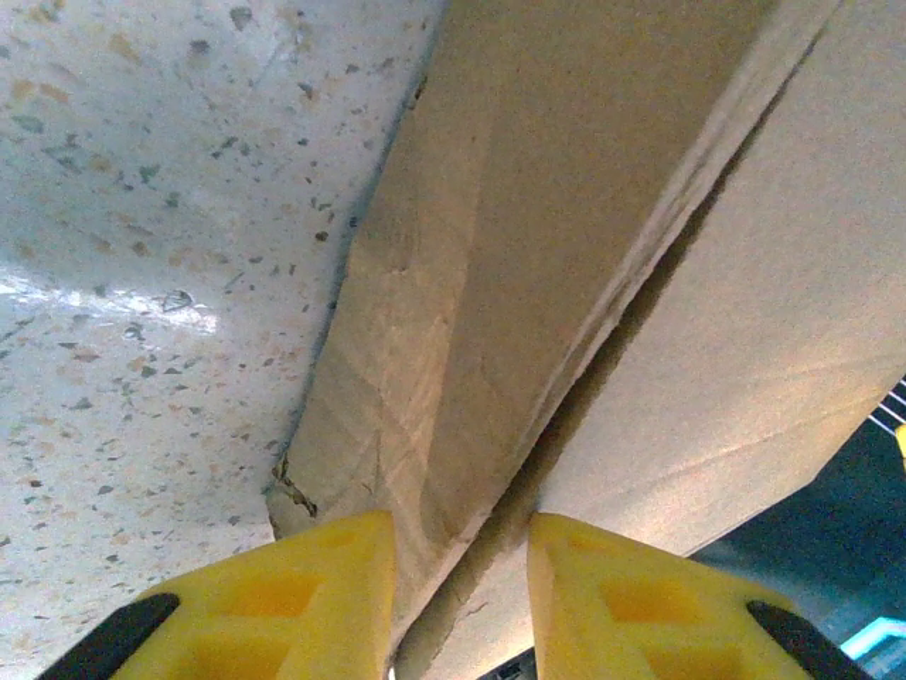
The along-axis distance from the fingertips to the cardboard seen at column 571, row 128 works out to 0.8 cm.
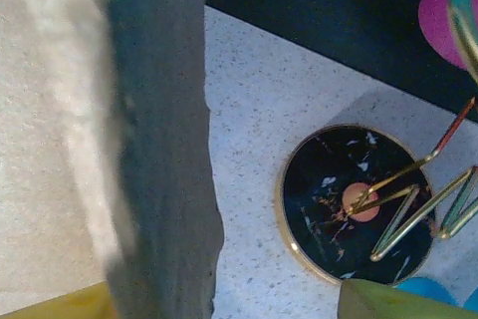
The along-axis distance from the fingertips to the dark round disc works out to 26.3 cm.
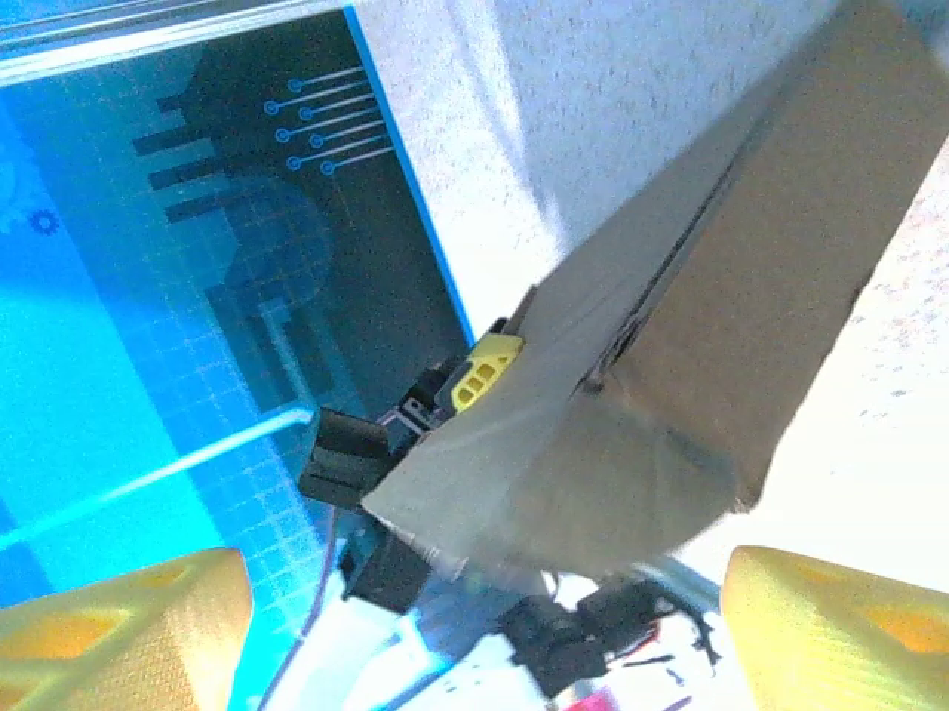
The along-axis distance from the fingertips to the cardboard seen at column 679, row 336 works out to 5.1 cm.
